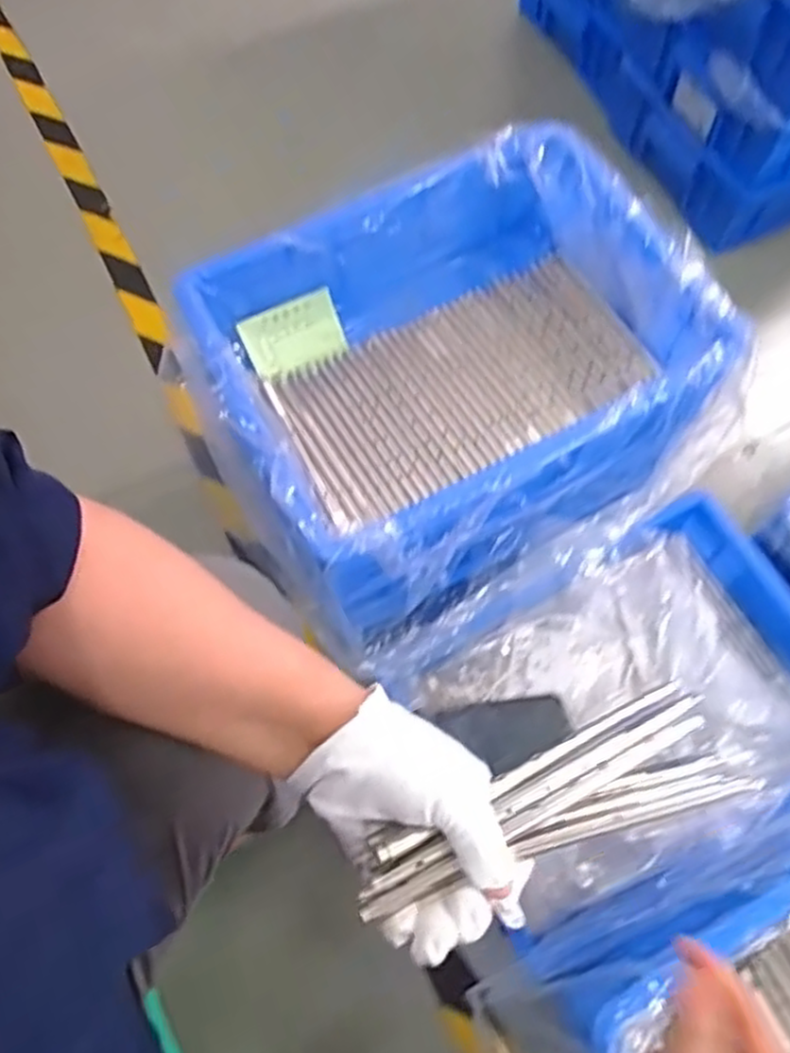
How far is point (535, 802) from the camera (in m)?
0.363
